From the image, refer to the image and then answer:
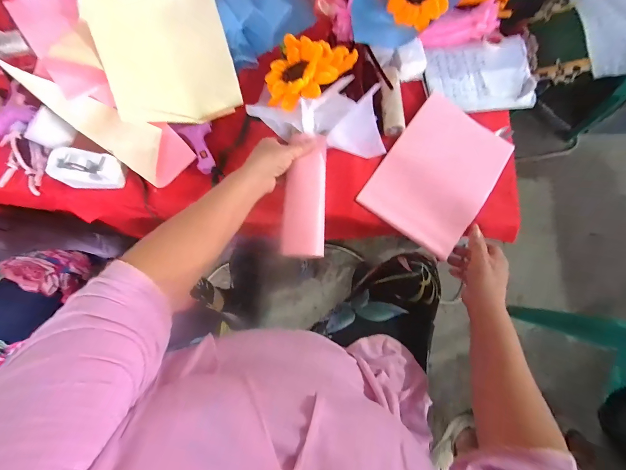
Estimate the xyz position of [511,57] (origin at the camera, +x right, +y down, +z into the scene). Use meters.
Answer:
(0.364, -0.326, 0.505)

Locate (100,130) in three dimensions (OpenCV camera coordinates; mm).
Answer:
(-339, -167, 438)

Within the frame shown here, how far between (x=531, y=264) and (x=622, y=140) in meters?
0.537

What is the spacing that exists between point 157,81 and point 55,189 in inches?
9.91

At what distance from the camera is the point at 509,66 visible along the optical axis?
50.5cm

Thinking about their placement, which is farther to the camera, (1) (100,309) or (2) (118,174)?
(2) (118,174)

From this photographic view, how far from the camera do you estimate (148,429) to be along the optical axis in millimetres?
190

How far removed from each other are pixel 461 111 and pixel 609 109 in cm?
78.9

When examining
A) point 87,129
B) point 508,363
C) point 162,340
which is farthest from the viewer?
point 87,129

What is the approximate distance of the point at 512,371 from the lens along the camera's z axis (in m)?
0.328

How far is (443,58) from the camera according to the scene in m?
0.510

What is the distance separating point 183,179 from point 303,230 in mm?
235

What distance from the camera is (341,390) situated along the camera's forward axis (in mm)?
287

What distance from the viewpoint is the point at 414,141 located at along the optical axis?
50.9cm

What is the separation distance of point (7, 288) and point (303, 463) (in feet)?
1.855

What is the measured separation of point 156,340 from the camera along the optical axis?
0.825ft

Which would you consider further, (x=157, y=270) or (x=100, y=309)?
(x=157, y=270)

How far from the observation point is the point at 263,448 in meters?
0.200

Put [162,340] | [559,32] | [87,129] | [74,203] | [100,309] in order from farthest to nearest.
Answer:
[559,32] > [74,203] > [87,129] > [162,340] > [100,309]

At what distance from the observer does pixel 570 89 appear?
920 mm

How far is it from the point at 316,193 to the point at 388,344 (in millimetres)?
243

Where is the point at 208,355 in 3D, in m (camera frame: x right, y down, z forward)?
(-0.131, 0.152, 0.346)

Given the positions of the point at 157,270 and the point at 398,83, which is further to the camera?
the point at 398,83
